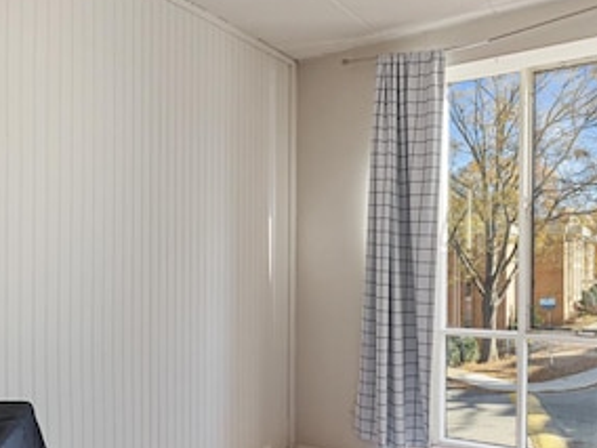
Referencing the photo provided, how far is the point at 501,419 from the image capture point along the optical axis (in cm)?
388

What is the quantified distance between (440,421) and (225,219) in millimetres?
1950

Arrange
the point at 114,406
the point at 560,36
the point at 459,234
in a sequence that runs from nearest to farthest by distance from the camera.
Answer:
the point at 114,406
the point at 560,36
the point at 459,234

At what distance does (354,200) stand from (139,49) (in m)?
1.54

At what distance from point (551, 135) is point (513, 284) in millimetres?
925

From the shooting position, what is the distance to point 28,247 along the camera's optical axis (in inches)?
97.6

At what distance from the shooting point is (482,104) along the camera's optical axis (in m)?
4.07

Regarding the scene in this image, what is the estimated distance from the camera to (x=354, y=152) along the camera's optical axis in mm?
3913

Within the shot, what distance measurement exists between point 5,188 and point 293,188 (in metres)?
1.97

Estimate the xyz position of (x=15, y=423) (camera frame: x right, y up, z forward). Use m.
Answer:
(-0.69, -0.49, 1.50)

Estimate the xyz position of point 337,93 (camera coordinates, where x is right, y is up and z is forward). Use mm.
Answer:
(246, 797, 4004)

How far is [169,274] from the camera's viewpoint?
312 cm

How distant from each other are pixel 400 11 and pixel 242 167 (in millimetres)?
1196

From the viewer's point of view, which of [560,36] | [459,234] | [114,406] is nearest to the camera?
[114,406]

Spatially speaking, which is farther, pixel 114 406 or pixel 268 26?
pixel 268 26

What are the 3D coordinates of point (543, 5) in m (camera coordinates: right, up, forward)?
(1.26, 1.11, 3.32)

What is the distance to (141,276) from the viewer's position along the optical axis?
117 inches

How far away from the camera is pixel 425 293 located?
3.54m

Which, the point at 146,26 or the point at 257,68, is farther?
the point at 257,68

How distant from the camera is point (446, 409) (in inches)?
160

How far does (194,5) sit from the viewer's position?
3338mm

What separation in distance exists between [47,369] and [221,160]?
1485mm

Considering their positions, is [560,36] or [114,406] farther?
[560,36]
